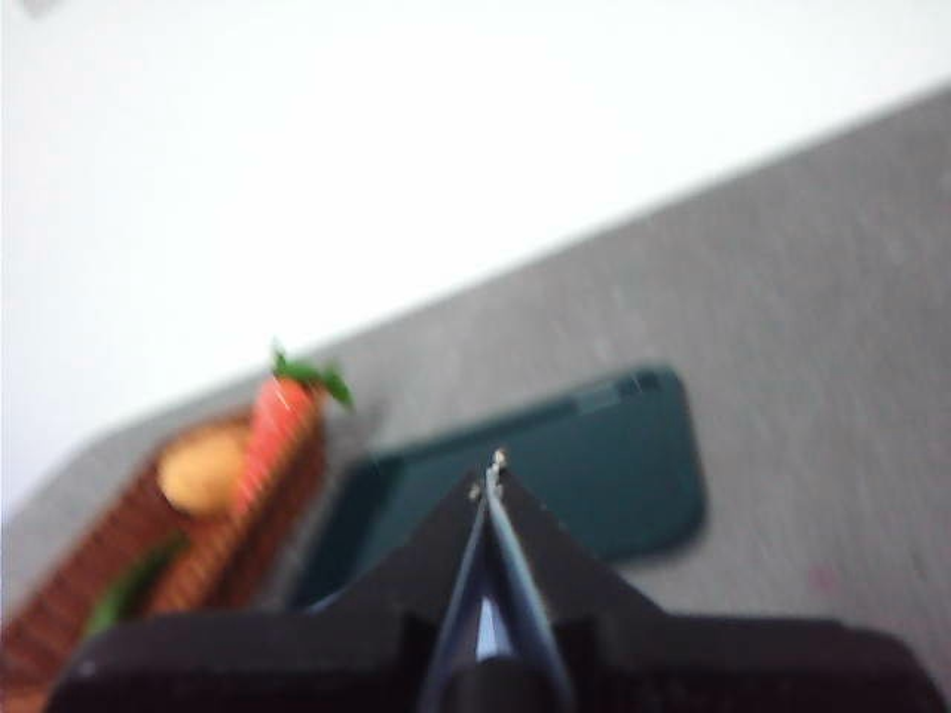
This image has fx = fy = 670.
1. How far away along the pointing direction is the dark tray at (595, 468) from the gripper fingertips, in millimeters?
248
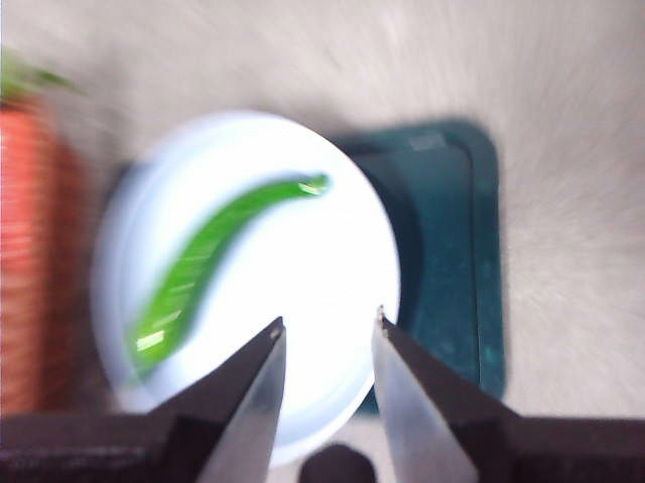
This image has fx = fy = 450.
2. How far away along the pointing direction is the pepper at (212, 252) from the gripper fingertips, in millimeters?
150
